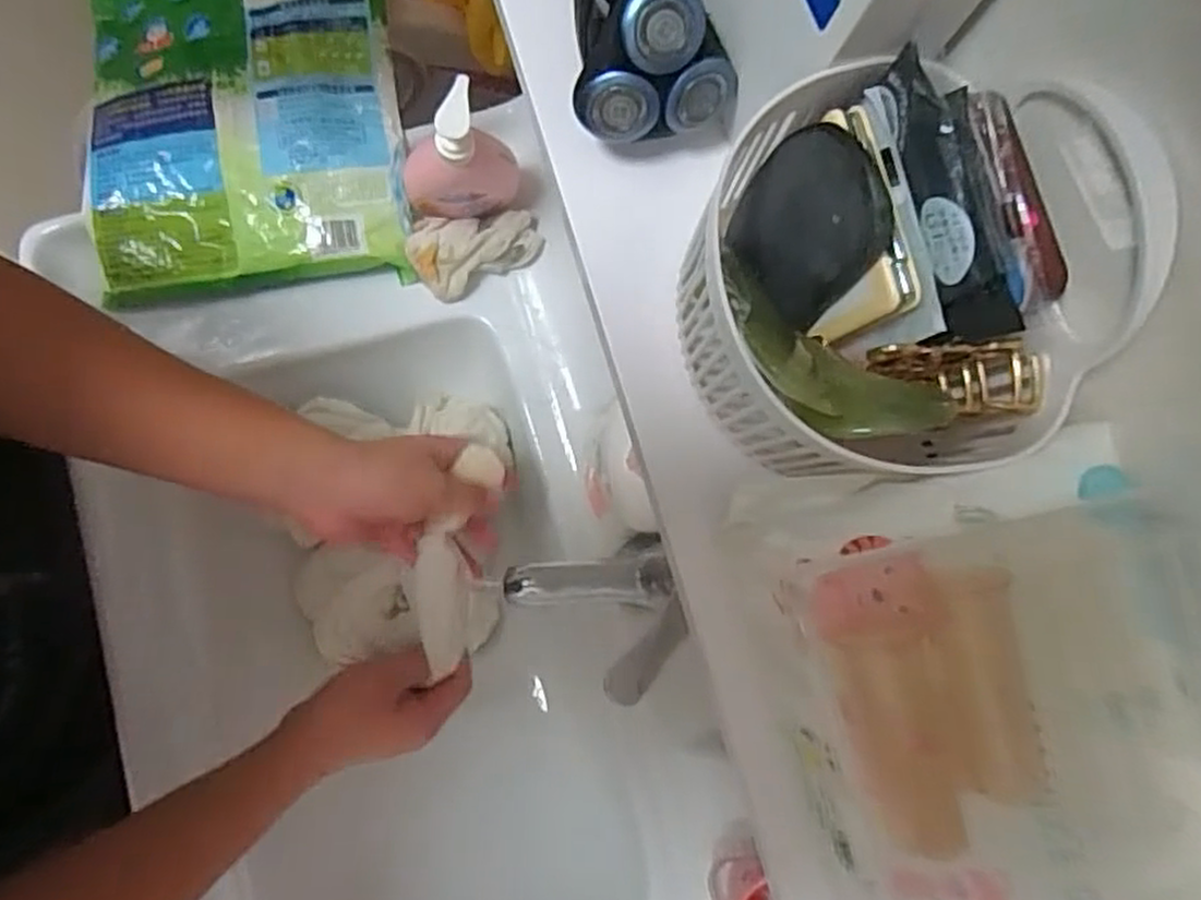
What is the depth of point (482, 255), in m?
0.653
